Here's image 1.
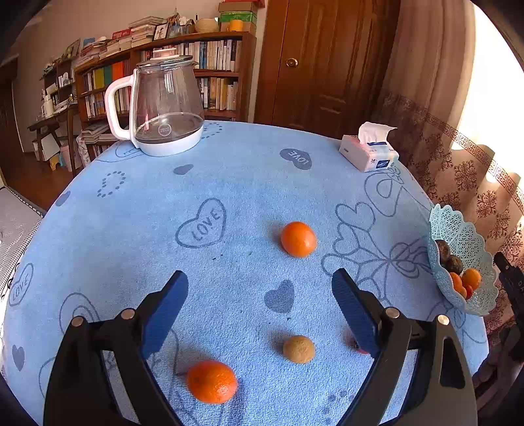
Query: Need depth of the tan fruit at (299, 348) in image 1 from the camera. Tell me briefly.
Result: I'd estimate 0.135 m.
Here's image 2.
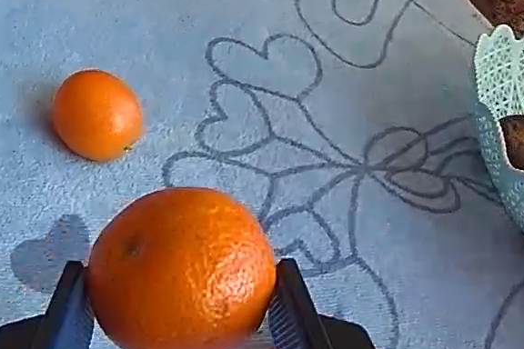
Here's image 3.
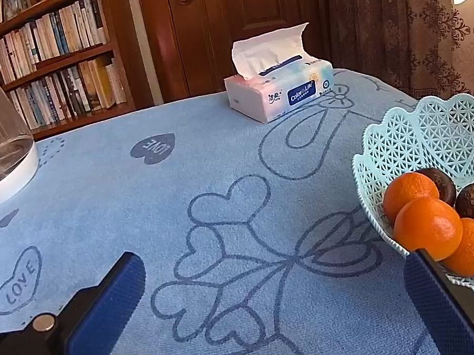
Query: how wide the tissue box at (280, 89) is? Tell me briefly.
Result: Around 0.129 m across.
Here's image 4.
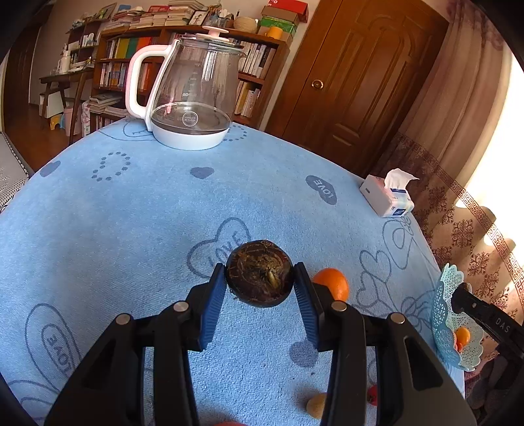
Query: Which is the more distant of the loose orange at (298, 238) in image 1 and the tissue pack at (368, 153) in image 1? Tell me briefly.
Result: The tissue pack.
